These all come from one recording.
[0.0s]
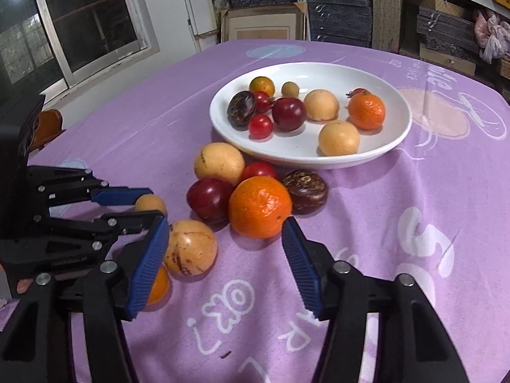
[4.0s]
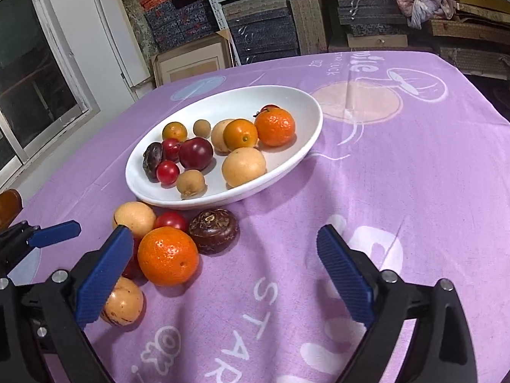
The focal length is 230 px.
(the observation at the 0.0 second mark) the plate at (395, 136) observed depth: 187mm
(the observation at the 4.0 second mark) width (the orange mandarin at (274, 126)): 44mm
